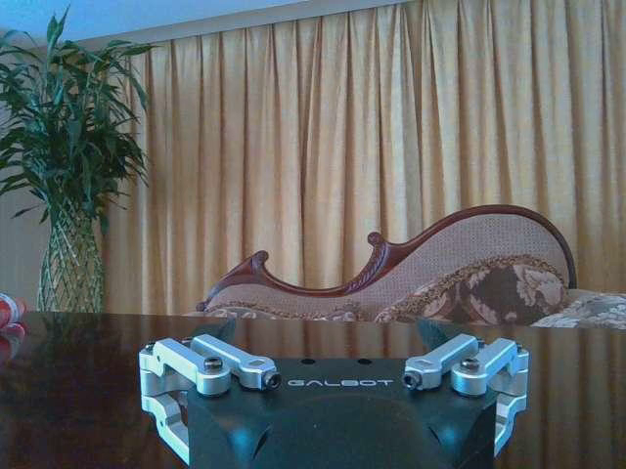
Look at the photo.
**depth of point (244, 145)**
248.5 cm

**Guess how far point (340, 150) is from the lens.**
233.0 cm

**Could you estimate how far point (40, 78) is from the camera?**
197.0 cm

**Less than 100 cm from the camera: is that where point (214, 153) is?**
no

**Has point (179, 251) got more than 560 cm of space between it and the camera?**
no

